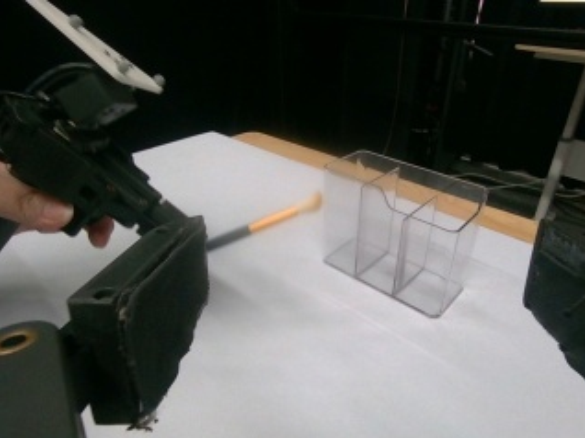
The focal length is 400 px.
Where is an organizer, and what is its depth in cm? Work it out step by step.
Location: (396, 245)
Endpoints: (323, 210), (469, 255)
Size in pixels = √((469 - 323)² + (255 - 210)²) = 153 px
True size ≈ 13.2 cm
Depth = focal length · true size / size in pixels = 400 · 13.2 / 153 = 34.5 cm
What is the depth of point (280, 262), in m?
0.398
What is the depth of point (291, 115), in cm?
165.7
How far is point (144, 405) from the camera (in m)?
0.068
